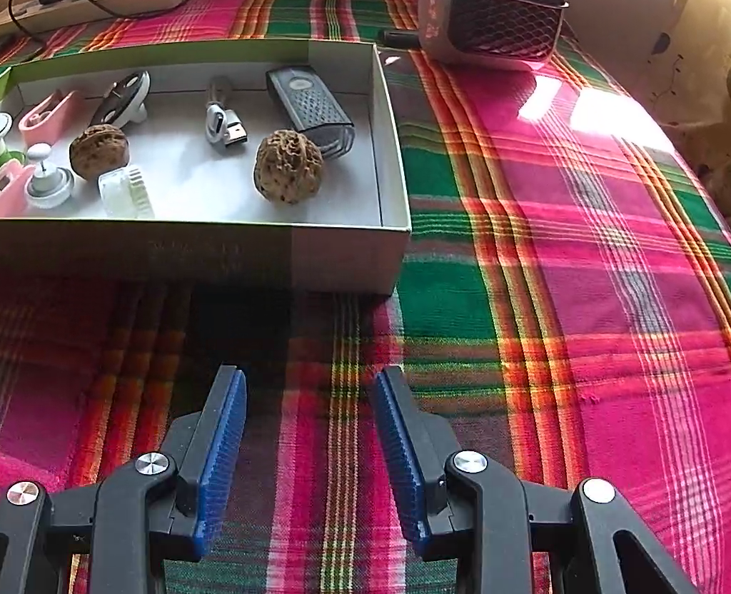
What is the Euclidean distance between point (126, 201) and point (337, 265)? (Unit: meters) Around 0.084 meters.
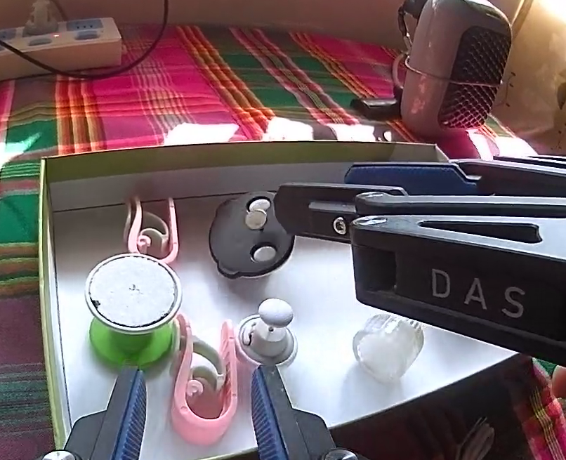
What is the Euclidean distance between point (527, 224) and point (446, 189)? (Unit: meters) Around 0.082 meters.
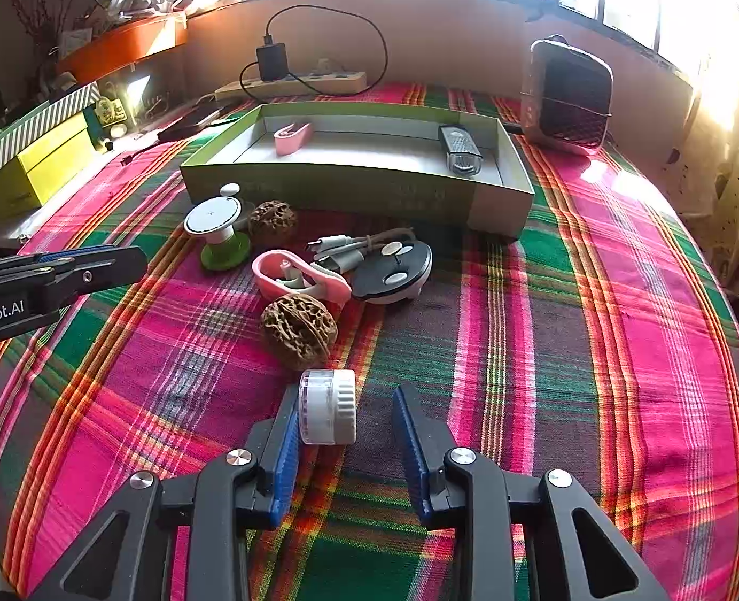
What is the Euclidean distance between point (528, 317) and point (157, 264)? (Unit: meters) Around 0.226 meters.
